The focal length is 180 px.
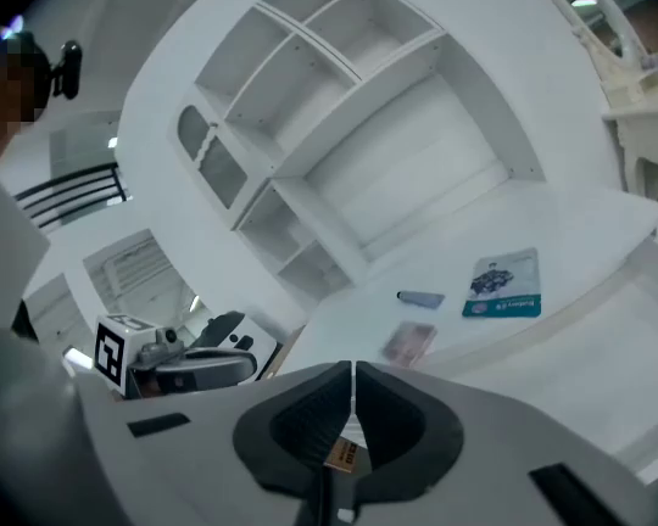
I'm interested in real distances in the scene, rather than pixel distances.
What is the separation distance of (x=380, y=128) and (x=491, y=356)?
0.79 meters

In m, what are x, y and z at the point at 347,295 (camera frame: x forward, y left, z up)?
(0.693, -0.071, -0.124)

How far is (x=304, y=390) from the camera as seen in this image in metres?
0.07

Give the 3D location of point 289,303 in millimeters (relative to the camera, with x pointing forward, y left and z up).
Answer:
(1197, 263, -267)

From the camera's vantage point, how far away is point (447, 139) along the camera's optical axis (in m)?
0.53

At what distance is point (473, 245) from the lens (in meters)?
0.36

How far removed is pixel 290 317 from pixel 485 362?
118.3 cm

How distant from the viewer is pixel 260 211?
0.75m

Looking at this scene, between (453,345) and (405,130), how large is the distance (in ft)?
2.41

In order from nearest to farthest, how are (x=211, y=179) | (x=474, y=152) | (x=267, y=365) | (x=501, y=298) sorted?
1. (x=501, y=298)
2. (x=474, y=152)
3. (x=211, y=179)
4. (x=267, y=365)

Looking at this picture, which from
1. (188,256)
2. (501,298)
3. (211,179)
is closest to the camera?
(501,298)

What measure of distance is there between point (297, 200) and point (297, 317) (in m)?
0.83

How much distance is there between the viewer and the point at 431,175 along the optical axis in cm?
61.1

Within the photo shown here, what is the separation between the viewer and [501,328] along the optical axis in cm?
17.4

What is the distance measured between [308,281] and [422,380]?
829 mm

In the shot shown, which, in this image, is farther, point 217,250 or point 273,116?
point 217,250

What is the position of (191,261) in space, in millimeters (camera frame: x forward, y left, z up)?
(1451, 1201, 23)

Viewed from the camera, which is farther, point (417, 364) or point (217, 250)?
point (217, 250)

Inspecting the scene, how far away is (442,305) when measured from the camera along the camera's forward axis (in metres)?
0.29

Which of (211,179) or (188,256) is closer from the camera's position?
(211,179)

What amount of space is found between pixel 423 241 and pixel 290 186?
0.52 metres

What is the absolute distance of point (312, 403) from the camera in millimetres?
68

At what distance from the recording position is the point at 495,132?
39.1cm
